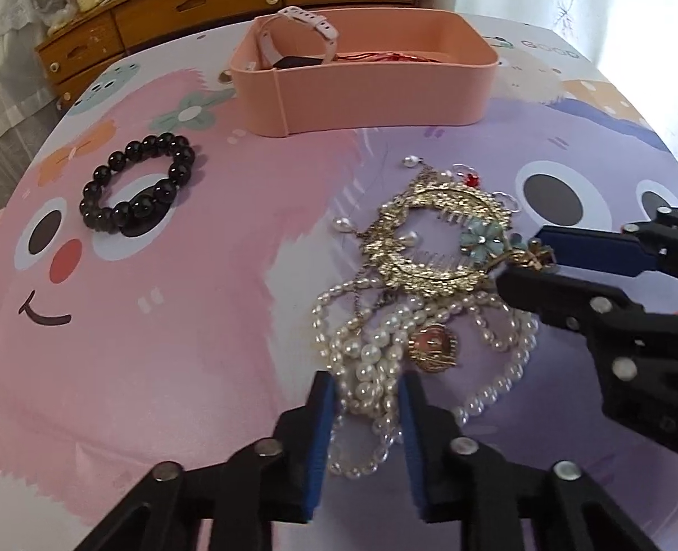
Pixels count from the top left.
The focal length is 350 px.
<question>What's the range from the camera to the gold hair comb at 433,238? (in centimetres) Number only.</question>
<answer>16.3</answer>
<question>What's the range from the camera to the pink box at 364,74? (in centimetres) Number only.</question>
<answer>17.5</answer>
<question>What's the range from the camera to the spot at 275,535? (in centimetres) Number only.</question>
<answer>10.3</answer>
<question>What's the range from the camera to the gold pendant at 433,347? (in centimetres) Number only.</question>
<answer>13.5</answer>
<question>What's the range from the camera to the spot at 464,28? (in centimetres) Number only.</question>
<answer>22.1</answer>
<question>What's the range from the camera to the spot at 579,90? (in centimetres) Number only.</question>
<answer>24.3</answer>
